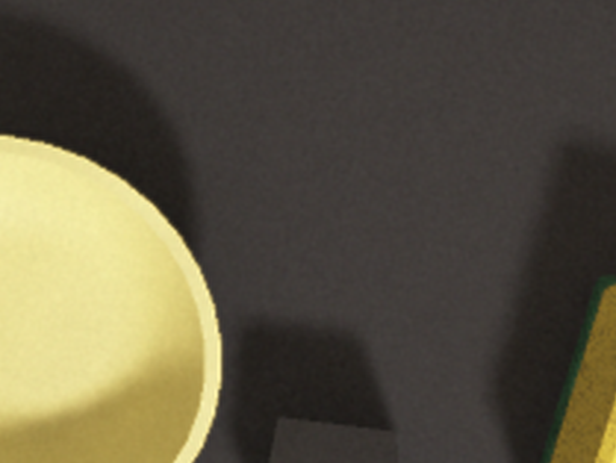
Pixel <237, 181> is how far from pixel <449, 437> (mm)?
I'd say 74 mm.
Compute the depth of pixel <449, 437> in camera coordinates. I need it in mm.
Looks like 216 mm.
At what distance from the camera does pixel <455, 293> appear (mm)?
208 mm or so.
What's the camera depth reading for pixel <237, 181> (mm)?
Pixel <237, 181> sits about 204 mm away.
